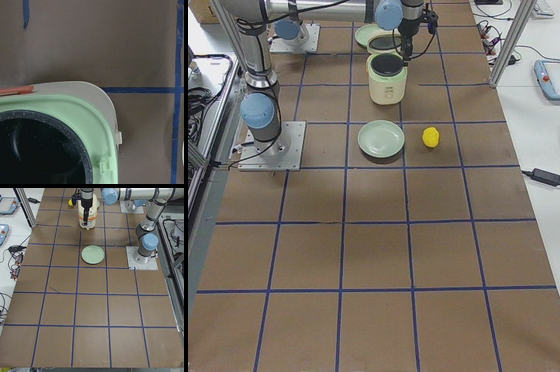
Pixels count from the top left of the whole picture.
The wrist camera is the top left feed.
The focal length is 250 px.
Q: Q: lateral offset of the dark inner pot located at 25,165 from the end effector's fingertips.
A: Left 15.0 cm
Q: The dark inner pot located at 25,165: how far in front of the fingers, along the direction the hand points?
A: Roughly 20.5 cm
